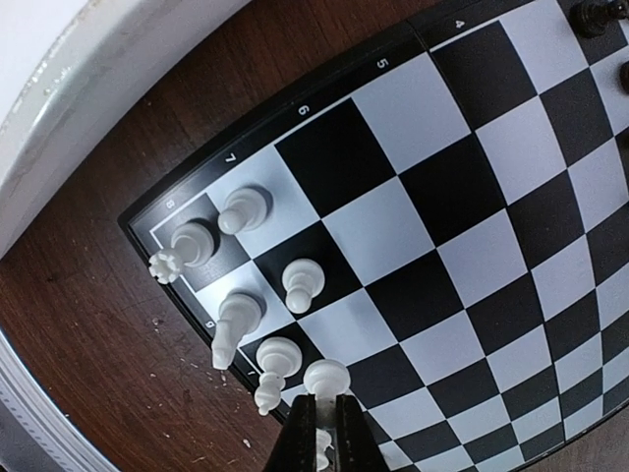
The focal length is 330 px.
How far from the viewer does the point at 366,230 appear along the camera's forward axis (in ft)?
0.40

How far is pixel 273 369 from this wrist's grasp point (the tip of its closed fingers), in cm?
4.1

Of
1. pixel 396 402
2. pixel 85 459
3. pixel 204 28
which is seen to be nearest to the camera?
pixel 204 28

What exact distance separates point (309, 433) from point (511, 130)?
11.8cm

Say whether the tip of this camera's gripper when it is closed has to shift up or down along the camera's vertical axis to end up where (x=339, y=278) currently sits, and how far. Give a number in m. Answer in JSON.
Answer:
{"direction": "up", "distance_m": 0.037}

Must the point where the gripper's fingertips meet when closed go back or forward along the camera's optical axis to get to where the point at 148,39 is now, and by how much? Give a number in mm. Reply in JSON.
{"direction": "back", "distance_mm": 28}

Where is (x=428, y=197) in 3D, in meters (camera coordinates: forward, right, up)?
(0.115, 0.039, 0.013)

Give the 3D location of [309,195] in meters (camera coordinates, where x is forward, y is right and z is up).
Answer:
(0.118, -0.004, 0.014)

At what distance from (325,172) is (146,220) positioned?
76 mm

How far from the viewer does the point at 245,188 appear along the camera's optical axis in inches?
4.65

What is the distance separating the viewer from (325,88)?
0.349ft

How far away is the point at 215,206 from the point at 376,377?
0.334 feet

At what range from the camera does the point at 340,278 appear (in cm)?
12.7

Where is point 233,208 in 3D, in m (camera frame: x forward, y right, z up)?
(0.111, -0.029, 0.008)

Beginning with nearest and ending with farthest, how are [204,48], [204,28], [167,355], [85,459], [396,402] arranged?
[204,28] < [204,48] < [396,402] < [167,355] < [85,459]

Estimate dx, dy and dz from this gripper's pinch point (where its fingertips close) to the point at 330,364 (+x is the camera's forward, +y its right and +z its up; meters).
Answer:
(0.013, 0.002, 0.011)

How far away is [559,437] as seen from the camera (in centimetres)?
15.6

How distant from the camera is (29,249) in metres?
0.16

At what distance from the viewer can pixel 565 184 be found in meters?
0.11

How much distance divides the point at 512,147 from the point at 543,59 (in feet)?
0.13

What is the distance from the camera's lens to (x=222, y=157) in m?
0.12

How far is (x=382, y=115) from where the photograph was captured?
108mm

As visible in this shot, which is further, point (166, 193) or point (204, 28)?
point (166, 193)

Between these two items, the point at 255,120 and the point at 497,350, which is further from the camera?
the point at 497,350

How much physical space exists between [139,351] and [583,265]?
239 mm

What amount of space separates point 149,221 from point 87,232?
0.06 metres
